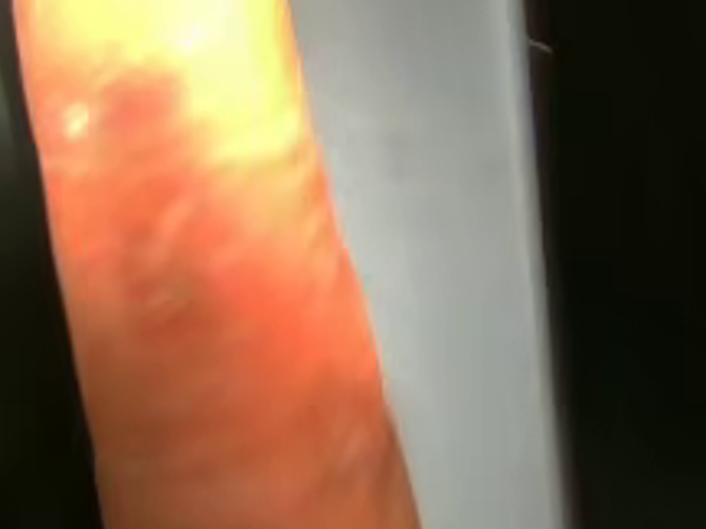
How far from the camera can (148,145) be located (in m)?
0.079

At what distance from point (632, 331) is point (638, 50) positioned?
0.032m

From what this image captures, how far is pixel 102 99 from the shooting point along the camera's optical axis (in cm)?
7.8

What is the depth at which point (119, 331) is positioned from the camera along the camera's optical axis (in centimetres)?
8.1

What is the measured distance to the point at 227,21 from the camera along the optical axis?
0.263ft

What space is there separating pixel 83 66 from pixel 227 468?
32 mm

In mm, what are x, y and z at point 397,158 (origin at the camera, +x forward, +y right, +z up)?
(104, 4, 10)

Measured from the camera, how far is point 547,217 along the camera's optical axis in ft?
0.379

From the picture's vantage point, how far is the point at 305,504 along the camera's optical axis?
8.3 centimetres

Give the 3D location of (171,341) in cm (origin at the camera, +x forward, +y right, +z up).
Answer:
(8.0, -1.4, -0.6)

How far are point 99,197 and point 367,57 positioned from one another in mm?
32

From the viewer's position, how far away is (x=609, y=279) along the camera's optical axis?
0.397 ft

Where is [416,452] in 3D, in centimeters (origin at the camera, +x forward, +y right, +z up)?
(11.6, 0.7, -2.0)

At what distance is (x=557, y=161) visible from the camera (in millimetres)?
114

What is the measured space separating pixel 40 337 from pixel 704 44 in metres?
0.075

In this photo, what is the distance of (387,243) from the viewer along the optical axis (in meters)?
0.106

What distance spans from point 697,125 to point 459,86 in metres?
0.030
